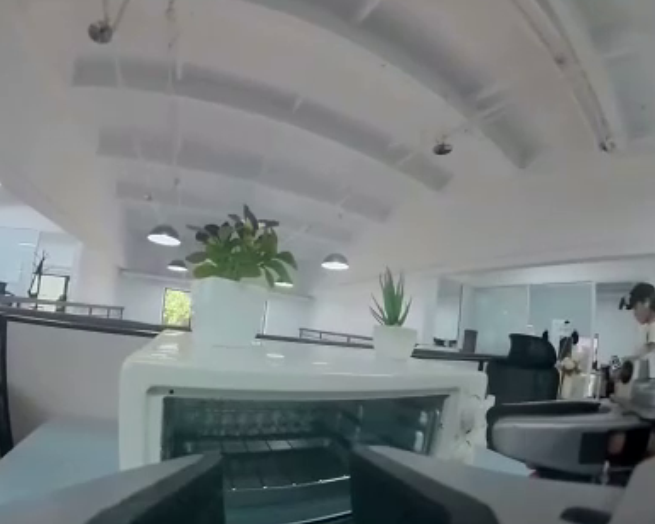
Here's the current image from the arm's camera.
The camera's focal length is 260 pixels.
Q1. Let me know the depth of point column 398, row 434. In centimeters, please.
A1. 31.3 cm

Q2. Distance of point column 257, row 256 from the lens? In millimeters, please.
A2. 271 mm

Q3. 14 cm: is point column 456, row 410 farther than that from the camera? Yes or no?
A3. yes

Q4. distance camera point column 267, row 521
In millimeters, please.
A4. 189 mm

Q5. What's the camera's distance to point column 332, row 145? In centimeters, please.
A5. 369.4 cm

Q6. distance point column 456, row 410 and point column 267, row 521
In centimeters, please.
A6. 26.2 cm

